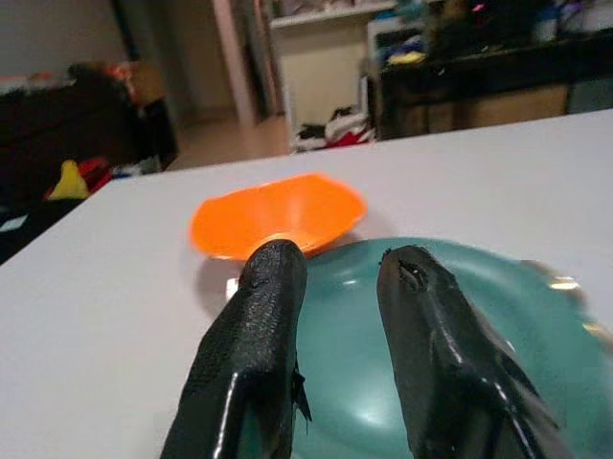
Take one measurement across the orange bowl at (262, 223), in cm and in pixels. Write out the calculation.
Real size ~ 16.7 cm
Edges: (191, 240), (364, 201)
Size in pixels = sqrt((364 - 191)**2 + (240 - 201)**2) = 177 px
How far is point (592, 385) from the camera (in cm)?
20.3
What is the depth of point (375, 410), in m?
0.225
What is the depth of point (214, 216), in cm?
42.1
